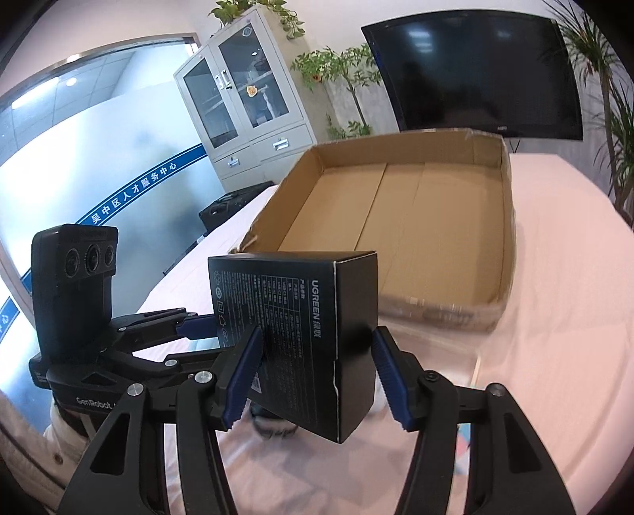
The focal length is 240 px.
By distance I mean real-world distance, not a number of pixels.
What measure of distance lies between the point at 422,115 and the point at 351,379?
1.19 metres

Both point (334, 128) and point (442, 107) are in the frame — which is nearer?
point (442, 107)

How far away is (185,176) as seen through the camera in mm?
1321

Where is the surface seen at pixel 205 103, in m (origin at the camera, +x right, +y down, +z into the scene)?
(-0.661, -0.964, 1.145)

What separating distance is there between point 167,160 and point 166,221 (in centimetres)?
38.2

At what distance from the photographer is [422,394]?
0.07 meters

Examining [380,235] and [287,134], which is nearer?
[380,235]

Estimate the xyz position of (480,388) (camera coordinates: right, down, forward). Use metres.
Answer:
(0.174, 0.132, 0.183)

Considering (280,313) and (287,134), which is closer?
(280,313)

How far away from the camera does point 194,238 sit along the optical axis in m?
1.47

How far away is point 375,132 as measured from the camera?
1.19m

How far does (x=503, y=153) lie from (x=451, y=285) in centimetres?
25.5

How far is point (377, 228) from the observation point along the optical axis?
0.39m

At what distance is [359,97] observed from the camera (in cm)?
109.5

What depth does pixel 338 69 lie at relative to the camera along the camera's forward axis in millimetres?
958

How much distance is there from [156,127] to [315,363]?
5.304 ft

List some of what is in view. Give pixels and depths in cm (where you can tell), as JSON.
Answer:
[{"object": "pink table", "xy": [563, 317]}, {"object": "open cardboard box", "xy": [396, 206], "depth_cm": 40.1}, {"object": "frosted glass wall", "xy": [131, 186]}, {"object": "black carton", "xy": [305, 337], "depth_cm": 9.9}]

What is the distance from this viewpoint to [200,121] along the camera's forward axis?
1.23 meters
